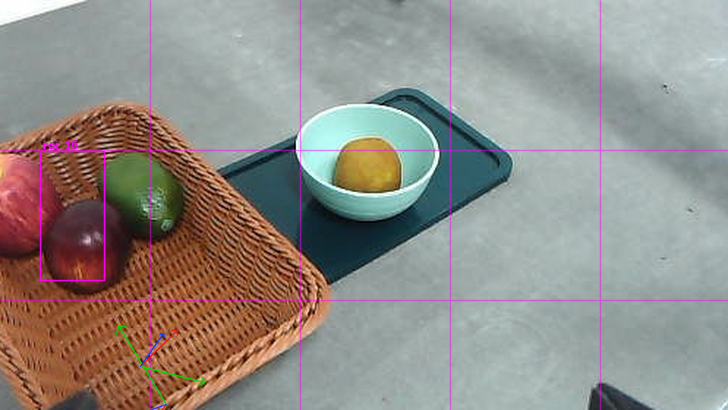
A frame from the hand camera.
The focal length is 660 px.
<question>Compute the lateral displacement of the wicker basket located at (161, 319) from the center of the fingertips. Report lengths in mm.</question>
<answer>left by 138</answer>
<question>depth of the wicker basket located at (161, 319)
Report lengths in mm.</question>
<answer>492</answer>
